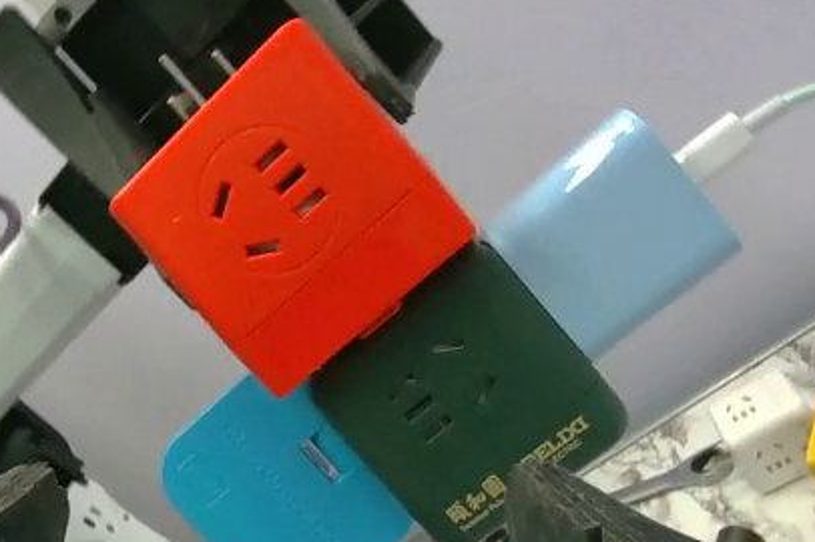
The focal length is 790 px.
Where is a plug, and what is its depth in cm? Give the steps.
Location: (763, 416)
Edge pixels: (747, 381), (793, 480)
Size in pixels = √((793 − 747)² + (480 − 381)²) = 109 px
Physical size ≈ 7.5 cm
Depth = focal length × physical size ÷ size in pixels = 790 × 7.5 ÷ 109 = 54.4 cm
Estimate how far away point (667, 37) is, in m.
0.629
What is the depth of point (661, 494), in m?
0.633
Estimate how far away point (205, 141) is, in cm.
16.6
